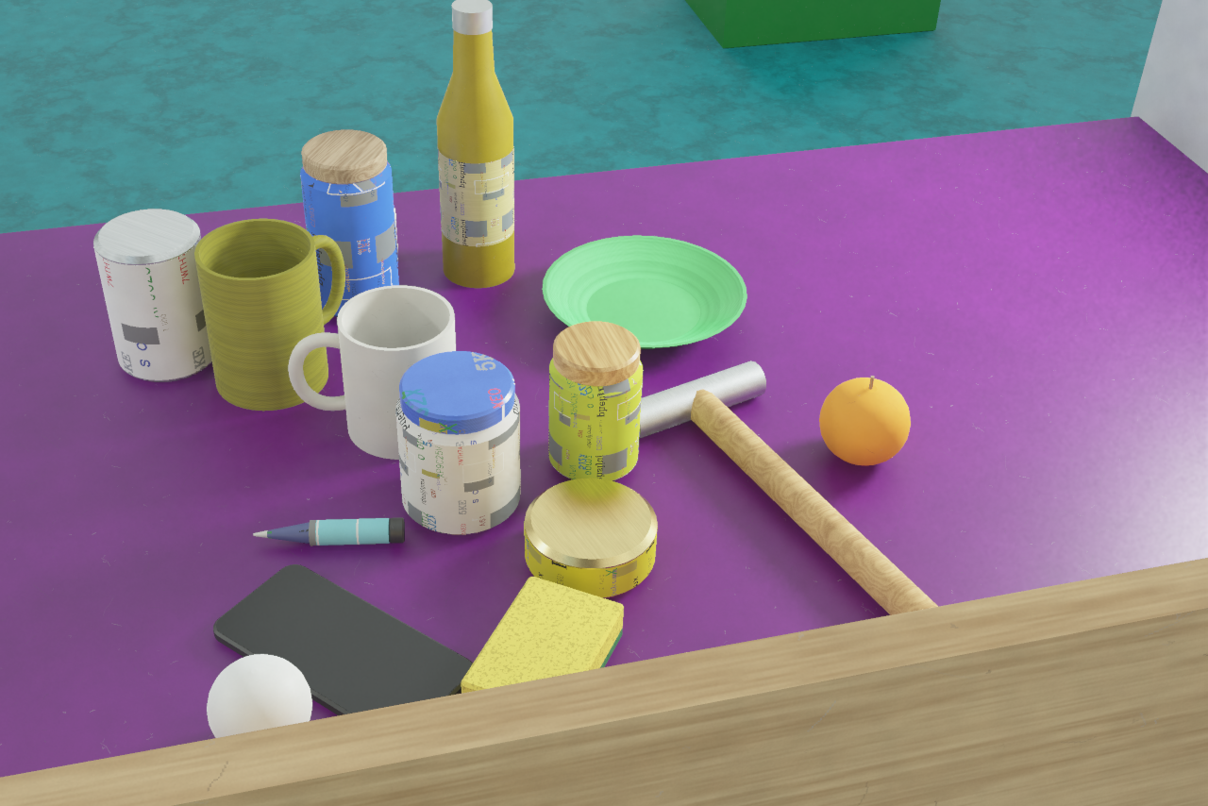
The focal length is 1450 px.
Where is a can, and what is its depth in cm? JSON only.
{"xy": [591, 536], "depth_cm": 91.1}
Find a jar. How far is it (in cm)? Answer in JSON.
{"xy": [459, 443], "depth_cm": 90.7}
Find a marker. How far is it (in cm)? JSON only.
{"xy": [342, 531], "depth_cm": 93.9}
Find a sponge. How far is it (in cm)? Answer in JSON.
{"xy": [546, 637], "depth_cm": 85.3}
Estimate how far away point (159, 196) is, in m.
3.162
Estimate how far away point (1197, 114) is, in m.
1.399
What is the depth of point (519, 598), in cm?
87.8
